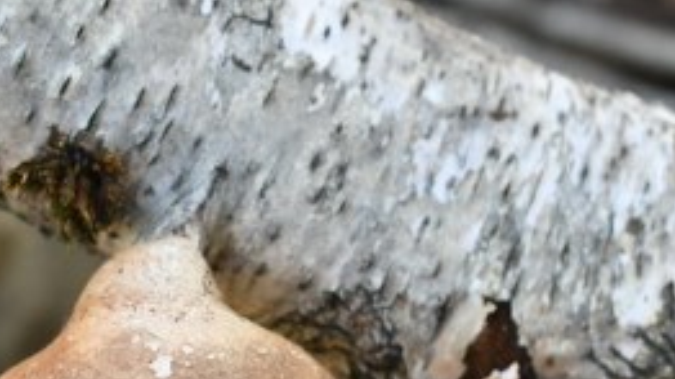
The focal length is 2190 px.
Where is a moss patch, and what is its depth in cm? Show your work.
Location: (73, 186)
Edge pixels: (14, 168), (130, 204)
Size in pixels = √((130 − 14)² + (204 − 168)²) = 121 px
Actual size ≈ 1.9 cm
Depth = focal length × actual size / size in pixels = 2190 × 1.9 / 121 = 34.4 cm
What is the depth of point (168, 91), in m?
0.331
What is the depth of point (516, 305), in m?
0.338
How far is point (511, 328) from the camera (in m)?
0.339
